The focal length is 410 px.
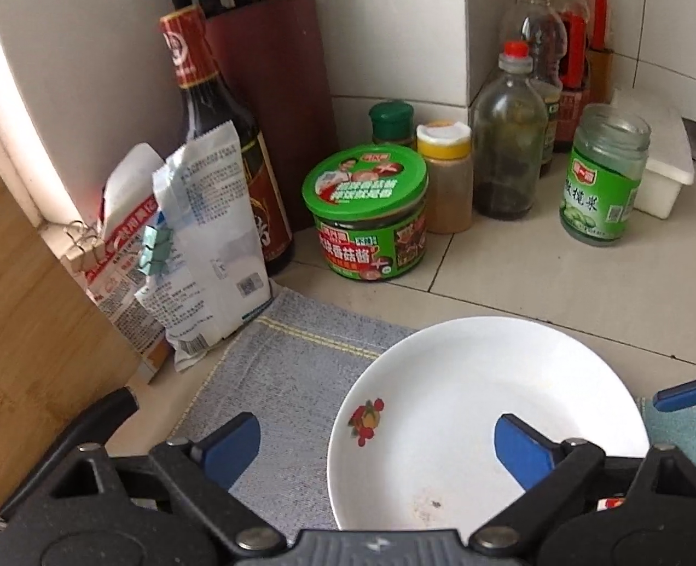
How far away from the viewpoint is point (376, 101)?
1.274ft

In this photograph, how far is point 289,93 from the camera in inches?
13.04

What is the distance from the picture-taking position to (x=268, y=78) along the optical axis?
309mm

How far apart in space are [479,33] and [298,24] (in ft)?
0.530

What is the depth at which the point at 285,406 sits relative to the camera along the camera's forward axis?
0.911 ft

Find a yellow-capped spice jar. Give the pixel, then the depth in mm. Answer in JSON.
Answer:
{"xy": [444, 176], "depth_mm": 341}

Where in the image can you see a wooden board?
(5,305)

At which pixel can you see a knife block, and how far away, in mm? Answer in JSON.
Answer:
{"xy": [268, 91], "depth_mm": 315}

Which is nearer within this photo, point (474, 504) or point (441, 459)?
point (474, 504)

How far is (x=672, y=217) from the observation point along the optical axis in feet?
1.187

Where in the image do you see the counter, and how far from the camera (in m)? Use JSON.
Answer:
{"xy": [602, 277], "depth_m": 0.316}

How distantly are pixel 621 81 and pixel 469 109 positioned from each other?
0.480 metres

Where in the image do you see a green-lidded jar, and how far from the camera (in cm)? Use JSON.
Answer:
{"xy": [366, 212], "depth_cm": 29.3}

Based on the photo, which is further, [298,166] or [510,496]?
[298,166]

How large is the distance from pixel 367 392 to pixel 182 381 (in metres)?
0.167

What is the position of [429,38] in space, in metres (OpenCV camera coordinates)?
(0.068, -0.222, 0.314)

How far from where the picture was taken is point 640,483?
0.060 meters

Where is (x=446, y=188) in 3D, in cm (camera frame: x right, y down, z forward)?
(8.5, -8.5, 34.8)

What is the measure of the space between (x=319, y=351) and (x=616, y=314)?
24.7 cm

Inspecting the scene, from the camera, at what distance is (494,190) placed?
367mm

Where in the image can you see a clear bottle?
(509, 140)

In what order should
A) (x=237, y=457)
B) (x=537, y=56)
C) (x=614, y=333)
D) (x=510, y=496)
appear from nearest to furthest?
(x=237, y=457)
(x=510, y=496)
(x=614, y=333)
(x=537, y=56)

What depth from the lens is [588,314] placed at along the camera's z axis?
0.293m
